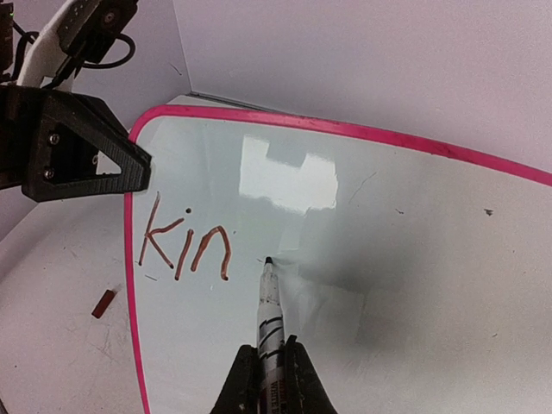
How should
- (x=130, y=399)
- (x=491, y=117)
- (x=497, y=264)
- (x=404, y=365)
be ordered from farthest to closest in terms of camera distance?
1. (x=491, y=117)
2. (x=130, y=399)
3. (x=404, y=365)
4. (x=497, y=264)

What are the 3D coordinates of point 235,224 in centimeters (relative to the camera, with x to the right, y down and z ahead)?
(-1.6, 0.8, 14.5)

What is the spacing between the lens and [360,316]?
13.6 centimetres

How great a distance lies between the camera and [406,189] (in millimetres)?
119

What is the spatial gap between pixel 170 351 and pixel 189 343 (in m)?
0.021

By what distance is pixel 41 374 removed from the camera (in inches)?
10.49

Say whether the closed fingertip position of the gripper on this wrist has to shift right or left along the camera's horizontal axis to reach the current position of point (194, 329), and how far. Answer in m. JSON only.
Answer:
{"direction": "left", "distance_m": 0.048}

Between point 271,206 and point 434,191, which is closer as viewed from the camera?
point 434,191

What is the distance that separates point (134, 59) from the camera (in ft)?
1.967

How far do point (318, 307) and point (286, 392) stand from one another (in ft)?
0.259

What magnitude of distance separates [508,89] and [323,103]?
0.363 m

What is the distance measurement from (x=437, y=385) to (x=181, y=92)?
2.770 ft

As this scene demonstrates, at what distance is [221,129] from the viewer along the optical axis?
0.137m

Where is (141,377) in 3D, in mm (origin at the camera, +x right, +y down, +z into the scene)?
(-101, 134, 194)

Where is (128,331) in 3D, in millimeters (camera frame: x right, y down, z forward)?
(-171, 152, 315)

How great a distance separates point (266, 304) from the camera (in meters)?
0.113

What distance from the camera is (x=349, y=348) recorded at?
14.2cm

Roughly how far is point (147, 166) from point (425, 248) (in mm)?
146

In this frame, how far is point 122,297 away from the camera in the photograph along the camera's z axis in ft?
1.142

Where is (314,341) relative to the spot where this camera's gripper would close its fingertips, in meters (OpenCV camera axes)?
(0.022, 0.020, 0.052)

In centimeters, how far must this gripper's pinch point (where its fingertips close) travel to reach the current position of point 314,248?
5.6

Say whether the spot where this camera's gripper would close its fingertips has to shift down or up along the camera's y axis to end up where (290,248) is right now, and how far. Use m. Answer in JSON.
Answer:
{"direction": "up", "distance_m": 0.032}

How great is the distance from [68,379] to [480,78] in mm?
723

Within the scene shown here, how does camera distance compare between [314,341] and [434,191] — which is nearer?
[434,191]

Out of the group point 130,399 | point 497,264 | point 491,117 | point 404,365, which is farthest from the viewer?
point 491,117

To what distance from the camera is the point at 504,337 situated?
115 millimetres
